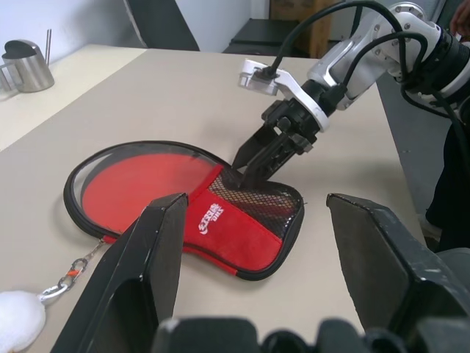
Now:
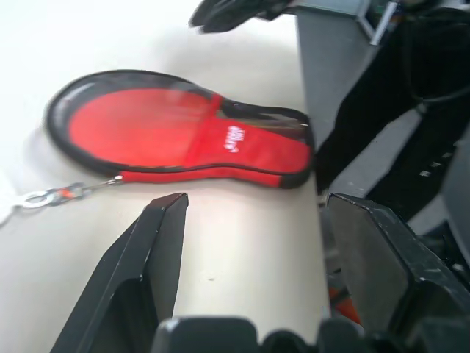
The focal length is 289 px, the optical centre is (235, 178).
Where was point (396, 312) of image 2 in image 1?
on the gripper
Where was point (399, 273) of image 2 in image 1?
on the gripper
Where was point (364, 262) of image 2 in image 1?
on the gripper
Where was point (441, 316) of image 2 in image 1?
on the gripper
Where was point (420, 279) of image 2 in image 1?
on the gripper
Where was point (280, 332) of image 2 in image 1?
on the gripper
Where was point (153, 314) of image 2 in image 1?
on the gripper
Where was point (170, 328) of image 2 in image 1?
on the gripper
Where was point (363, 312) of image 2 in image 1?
on the gripper
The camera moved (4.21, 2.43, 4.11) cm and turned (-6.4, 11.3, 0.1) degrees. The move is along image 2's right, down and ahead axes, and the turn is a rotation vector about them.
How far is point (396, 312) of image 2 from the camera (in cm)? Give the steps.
Match in image 1: it moves with the camera, so can't triangulate
Depth by eye ~ 6.4 cm
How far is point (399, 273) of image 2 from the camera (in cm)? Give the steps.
Match in image 1: it moves with the camera, so can't triangulate
Depth by eye ~ 6.2 cm
